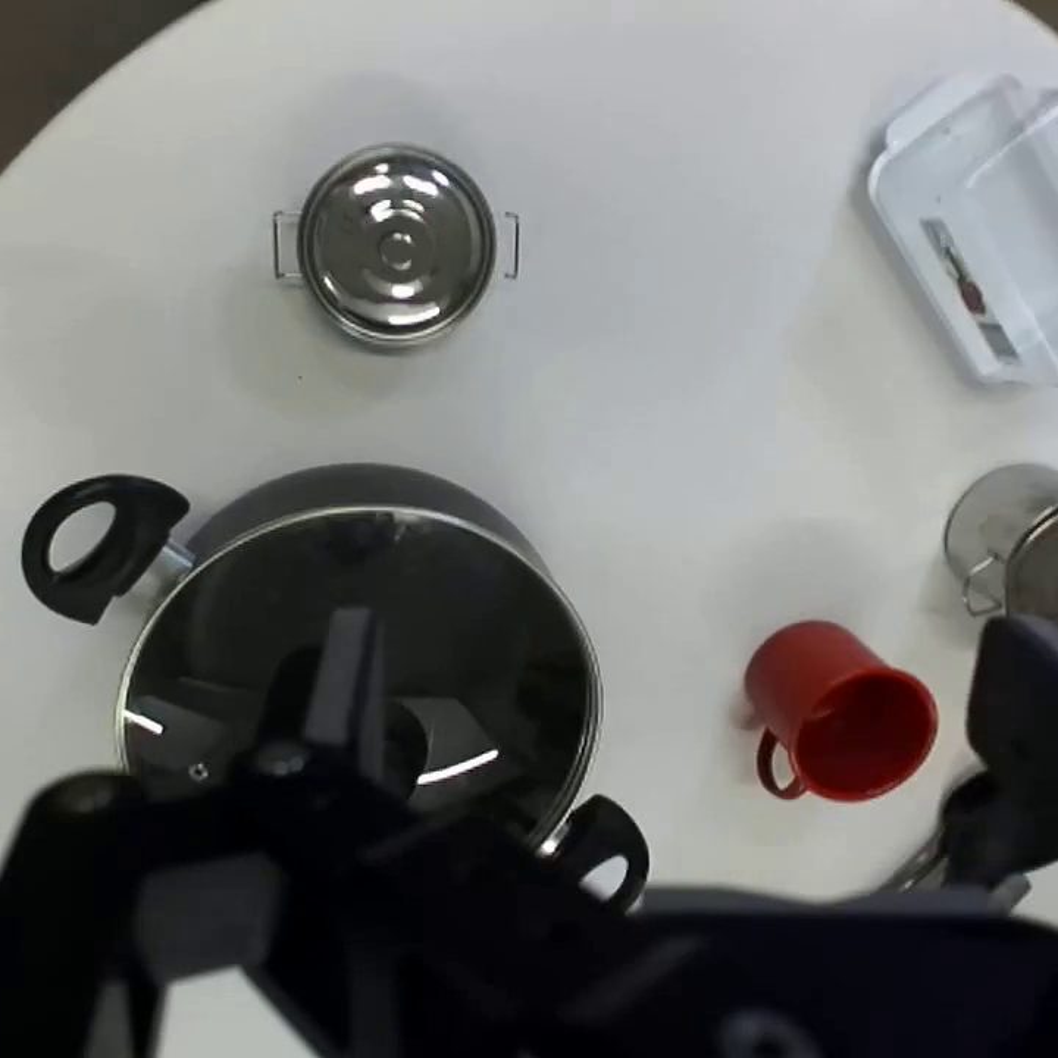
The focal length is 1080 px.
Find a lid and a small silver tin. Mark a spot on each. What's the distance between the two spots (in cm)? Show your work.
Lid: at (426, 604), depth ≈ 60.9 cm
Small silver tin: at (396, 252), depth ≈ 55.0 cm
Offset in the image plane ≈ 18.5 cm
Depth offset = 60.9 − 55.0 = 5.9 cm
Distance = √(offset in the image plane² + depth offset²) = √(18.5² + 5.9²) = 19.4 cm
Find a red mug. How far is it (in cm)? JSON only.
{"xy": [825, 713], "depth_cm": 66.5}
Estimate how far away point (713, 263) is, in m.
0.61
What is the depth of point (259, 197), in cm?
56.8
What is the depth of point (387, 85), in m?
0.56
